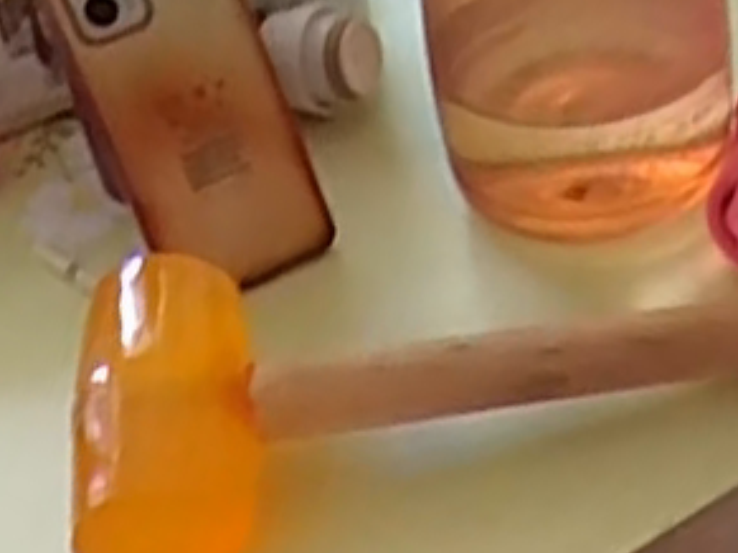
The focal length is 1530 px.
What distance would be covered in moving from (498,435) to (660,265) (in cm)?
12.5

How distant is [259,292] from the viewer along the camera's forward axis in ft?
2.138

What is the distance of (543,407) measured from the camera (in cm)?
54.5

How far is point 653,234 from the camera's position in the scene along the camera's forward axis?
62.5 centimetres

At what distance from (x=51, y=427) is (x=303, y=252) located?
0.430 ft

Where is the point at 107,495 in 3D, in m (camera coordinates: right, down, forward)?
(-0.083, 0.070, 0.511)

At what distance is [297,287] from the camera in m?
0.658

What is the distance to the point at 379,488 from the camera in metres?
0.547

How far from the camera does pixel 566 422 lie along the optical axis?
0.546m

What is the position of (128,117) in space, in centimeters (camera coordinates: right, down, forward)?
(-9.7, -6.5, 63.2)

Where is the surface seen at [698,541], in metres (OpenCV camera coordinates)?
(0.116, 0.093, 0.534)

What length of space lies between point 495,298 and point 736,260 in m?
0.110

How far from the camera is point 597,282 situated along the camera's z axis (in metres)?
0.644

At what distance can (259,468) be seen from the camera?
546 mm

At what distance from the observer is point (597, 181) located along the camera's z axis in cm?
65.1
